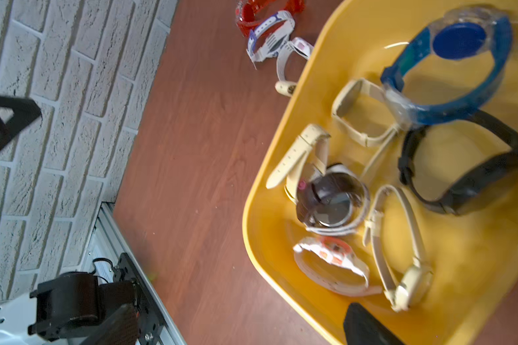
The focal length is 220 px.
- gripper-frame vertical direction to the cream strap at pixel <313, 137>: up
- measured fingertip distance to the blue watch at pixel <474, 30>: 8.8 in
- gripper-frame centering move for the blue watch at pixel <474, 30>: 6.1 in to the right, then 4.4 in up
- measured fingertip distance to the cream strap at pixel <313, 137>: 5.4 in
